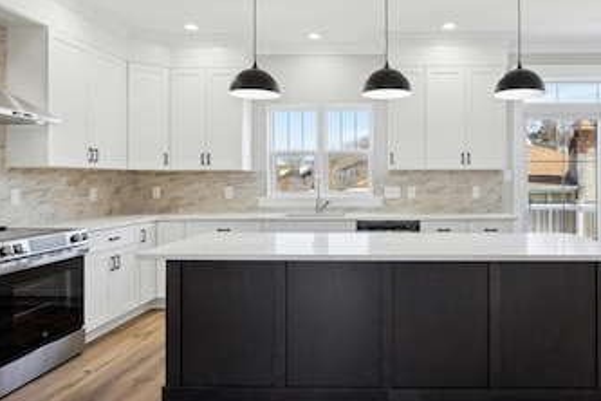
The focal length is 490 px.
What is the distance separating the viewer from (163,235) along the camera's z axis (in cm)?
500

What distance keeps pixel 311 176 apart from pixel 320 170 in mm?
119

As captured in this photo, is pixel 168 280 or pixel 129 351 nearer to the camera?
pixel 168 280

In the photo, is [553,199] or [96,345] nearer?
[96,345]

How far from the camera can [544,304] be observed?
2.50 meters

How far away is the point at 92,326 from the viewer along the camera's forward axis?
4.14 m

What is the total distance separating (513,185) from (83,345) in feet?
13.4

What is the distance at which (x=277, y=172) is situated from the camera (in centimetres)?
549

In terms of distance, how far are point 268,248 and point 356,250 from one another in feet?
1.61

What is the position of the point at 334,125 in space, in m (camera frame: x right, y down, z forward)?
(0.41, -0.81, 5.30)

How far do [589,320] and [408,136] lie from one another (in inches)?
111

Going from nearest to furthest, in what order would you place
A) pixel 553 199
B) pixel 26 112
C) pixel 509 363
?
pixel 509 363 < pixel 26 112 < pixel 553 199

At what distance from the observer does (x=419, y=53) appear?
15.9ft

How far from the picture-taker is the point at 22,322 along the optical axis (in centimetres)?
343

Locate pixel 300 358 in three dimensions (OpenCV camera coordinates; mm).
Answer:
(27, 857, 2773)

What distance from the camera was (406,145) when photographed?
493 cm

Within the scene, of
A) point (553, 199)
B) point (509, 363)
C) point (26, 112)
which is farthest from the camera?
point (553, 199)

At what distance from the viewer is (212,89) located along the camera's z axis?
5.28 m

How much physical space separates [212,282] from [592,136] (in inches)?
171

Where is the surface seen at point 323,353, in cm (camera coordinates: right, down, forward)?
(15, 83, 274)

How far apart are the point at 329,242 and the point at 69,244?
1.92 metres

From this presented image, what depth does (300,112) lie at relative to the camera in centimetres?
540

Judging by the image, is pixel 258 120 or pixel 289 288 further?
pixel 258 120
